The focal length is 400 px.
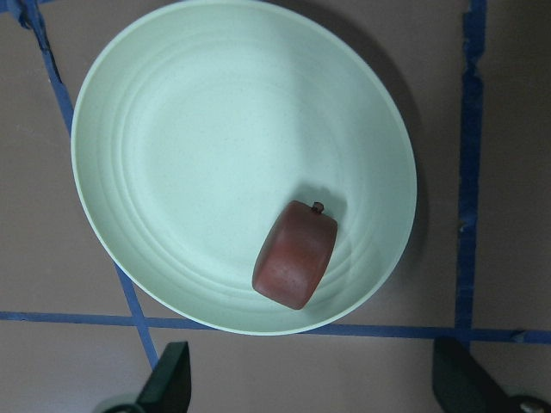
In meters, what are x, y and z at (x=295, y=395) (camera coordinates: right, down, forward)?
(0.014, 0.148, 0.315)

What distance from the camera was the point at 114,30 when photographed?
9.00 inches

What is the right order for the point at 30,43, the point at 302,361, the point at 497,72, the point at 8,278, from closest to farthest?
the point at 497,72, the point at 30,43, the point at 302,361, the point at 8,278

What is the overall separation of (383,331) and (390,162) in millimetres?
127

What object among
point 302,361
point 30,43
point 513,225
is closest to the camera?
point 513,225

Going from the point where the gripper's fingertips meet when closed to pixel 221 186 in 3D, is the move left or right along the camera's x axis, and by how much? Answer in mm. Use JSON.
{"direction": "left", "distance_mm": 47}

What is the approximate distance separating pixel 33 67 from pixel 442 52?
24.0cm

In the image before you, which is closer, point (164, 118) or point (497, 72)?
point (497, 72)

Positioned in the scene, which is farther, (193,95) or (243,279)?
(243,279)

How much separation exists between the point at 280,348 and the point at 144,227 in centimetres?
13.4

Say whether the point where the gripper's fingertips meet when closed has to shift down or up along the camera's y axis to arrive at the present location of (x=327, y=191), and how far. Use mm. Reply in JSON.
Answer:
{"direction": "up", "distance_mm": 67}

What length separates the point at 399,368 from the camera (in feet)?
0.918

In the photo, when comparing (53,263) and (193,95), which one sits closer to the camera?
(193,95)

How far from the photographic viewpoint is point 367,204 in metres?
0.228

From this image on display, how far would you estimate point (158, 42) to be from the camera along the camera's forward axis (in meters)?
0.209

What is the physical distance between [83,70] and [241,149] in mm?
109

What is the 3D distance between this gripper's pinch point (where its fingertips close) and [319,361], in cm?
14.7

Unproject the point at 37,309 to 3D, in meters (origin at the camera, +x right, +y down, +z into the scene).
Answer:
(-0.208, 0.088, 0.345)

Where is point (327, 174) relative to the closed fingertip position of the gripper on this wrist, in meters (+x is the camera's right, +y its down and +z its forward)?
(0.016, -0.077, 0.069)

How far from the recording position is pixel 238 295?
0.897 feet

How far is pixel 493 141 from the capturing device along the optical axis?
206 mm

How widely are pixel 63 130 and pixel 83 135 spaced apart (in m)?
0.041

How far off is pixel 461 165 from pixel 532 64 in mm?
57

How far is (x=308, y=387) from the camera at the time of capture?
1.010ft

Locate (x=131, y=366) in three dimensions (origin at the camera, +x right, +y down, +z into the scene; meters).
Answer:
(-0.128, 0.138, 0.347)

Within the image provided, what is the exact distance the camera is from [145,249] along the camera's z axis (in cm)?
27.0

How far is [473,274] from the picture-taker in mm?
238
